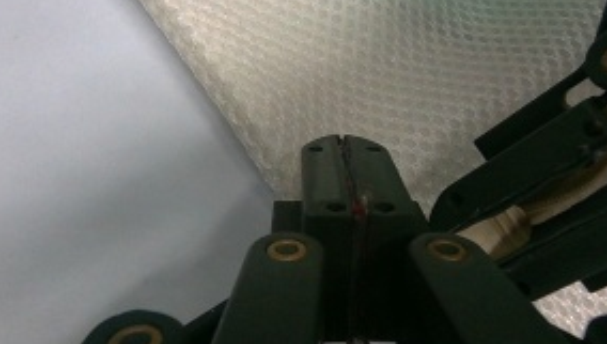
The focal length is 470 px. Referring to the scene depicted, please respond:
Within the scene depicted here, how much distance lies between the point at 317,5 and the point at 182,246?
0.079m

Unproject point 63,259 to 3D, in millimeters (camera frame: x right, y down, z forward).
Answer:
(-52, 19, 99)

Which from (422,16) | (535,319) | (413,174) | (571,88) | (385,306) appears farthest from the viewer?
(422,16)

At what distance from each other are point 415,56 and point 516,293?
9.0 cm

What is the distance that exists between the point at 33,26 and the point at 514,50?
137 mm

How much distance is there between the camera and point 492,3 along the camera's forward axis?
14.9cm

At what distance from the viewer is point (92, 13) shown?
0.413ft

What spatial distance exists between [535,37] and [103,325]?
14.1 cm

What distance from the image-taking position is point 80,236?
0.102 metres

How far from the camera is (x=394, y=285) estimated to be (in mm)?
77

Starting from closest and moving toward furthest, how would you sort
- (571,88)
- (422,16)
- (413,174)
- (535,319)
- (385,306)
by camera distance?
(535,319) < (385,306) < (571,88) < (413,174) < (422,16)

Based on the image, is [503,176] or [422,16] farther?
[422,16]

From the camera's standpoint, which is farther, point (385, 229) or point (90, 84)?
point (90, 84)

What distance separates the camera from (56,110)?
0.113 metres

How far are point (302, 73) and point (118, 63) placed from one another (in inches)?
1.93

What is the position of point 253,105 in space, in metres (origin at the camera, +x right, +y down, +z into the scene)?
(-0.013, -0.017, 0.118)

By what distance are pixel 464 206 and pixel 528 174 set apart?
0.046 feet

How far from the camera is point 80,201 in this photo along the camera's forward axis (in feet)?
0.344

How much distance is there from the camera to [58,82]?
116 millimetres

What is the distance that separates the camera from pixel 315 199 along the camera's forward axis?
78 mm

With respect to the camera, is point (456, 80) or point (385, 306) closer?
point (385, 306)

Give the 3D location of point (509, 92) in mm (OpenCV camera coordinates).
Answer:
(59, -23, 133)

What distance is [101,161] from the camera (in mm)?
109
